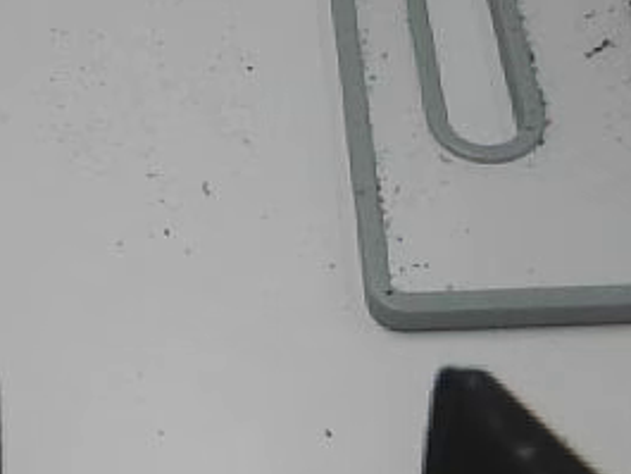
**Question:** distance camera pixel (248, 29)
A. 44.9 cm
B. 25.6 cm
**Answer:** A.

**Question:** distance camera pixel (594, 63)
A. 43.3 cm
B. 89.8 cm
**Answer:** A.

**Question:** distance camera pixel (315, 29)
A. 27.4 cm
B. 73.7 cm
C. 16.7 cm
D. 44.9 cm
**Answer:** D.

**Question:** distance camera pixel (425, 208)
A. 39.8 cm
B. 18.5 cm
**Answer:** A.

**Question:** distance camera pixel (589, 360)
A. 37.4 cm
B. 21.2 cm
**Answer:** A.

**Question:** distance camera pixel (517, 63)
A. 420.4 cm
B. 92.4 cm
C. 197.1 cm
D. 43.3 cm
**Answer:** D.

